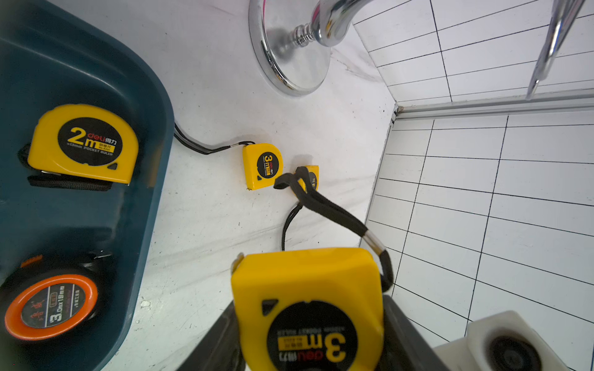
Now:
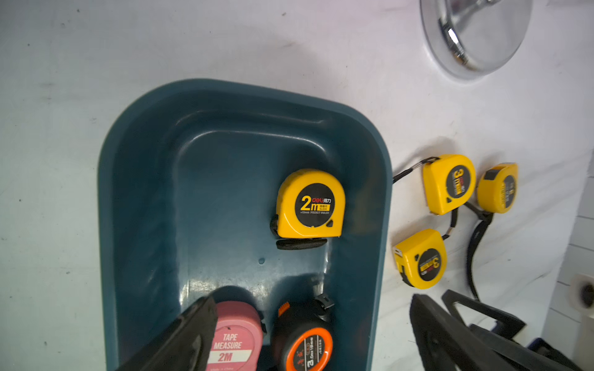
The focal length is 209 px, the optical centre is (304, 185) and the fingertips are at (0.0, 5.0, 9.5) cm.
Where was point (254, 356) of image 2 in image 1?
out of view
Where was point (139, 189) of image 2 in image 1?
out of view
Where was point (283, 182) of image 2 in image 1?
[52, 111]
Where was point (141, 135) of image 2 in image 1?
out of view
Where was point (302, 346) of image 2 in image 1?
[42, 296]
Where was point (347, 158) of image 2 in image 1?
[147, 111]
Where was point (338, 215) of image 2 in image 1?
[126, 160]
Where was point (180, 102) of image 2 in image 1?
out of view
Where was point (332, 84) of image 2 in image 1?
[146, 41]
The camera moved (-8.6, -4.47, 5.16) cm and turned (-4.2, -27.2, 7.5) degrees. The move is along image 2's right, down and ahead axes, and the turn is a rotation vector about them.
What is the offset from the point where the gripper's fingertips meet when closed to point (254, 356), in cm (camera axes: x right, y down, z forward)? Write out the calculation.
Same point in image 1: out of view, so can't triangulate
Depth by eye ≈ 17.1 cm
Right of the camera ≈ -4.2 cm
Down from the camera ≈ 13.2 cm
From the fingertips = (right, down, depth) - fingertips = (-4.2, 13.2, 17.1) - (0.0, 5.0, 9.5) = (-4.2, 8.2, 7.6) cm
If I closed now, would that point be between the fingertips? no
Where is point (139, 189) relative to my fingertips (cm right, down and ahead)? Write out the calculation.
Same point in image 1: out of view, so can't triangulate
Depth by eye ≈ 11.6 cm
Right of the camera = (x - centre x) × depth / focal length = (139 - 304) × 11.6 / 209 = -9.2 cm
Down from the camera = (y - centre y) × depth / focal length = (189 - 185) × 11.6 / 209 = 0.2 cm
From the fingertips = (right, down, depth) - fingertips = (-9.2, 0.2, 11.6) - (0.0, 5.0, 9.5) = (-9.2, -4.8, 2.1) cm
If I closed now, would that point be between the fingertips? no
